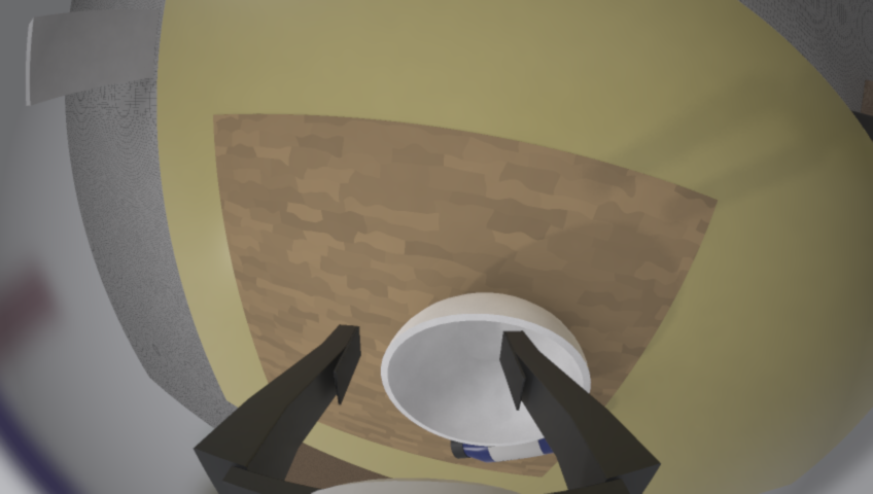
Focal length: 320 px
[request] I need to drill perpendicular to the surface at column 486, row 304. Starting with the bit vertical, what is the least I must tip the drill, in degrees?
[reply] 82°.
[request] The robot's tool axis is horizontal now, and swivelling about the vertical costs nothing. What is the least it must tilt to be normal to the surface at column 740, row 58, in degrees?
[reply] 90°.
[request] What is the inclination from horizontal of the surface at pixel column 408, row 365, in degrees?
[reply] 65°.
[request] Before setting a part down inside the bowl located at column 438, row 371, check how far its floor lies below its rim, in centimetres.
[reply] 5.7cm.
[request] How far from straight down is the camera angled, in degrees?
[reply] 29°.
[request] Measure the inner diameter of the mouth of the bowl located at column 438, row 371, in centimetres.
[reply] 12.5cm.
